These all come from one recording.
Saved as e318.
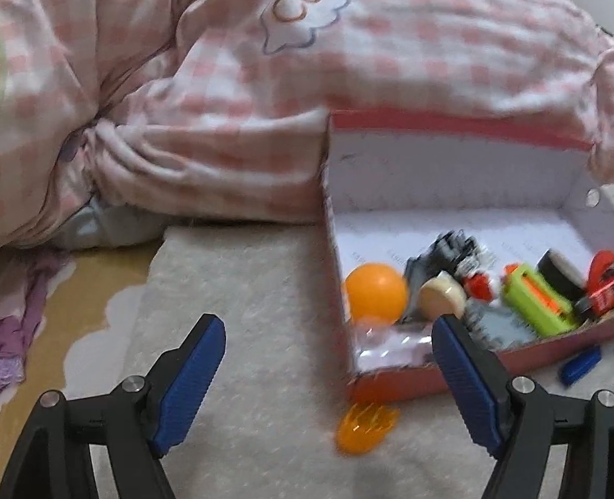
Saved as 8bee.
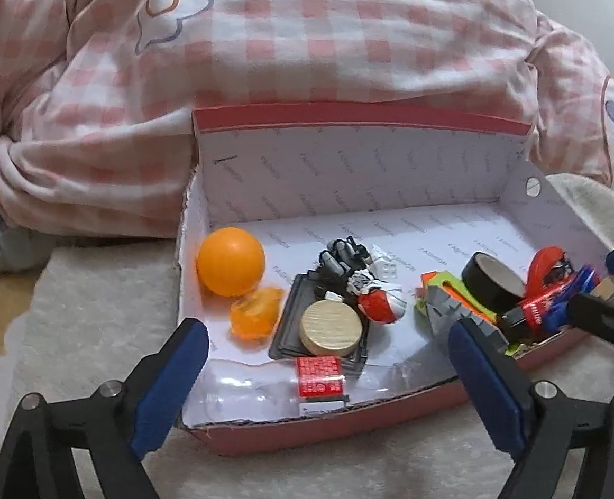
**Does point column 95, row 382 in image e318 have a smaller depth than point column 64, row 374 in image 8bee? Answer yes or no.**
no

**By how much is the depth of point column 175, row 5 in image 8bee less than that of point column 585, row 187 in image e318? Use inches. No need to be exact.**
4 inches

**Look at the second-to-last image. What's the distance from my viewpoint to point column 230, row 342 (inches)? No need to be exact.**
8 inches

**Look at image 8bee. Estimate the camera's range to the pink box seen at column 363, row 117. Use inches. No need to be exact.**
8 inches

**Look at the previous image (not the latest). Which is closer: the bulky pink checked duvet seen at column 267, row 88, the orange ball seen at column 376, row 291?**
the orange ball

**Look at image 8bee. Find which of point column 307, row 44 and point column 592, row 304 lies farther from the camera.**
point column 307, row 44

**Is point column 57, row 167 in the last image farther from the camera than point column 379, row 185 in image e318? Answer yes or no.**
no

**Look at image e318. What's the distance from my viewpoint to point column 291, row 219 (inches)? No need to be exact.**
10 inches

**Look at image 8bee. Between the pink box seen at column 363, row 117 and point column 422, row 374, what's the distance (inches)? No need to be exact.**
6 inches

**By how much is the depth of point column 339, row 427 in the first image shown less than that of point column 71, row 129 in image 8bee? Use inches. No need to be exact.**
1 inch

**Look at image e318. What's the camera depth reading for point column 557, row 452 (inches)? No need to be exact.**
5 inches

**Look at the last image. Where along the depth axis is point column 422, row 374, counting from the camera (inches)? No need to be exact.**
6 inches

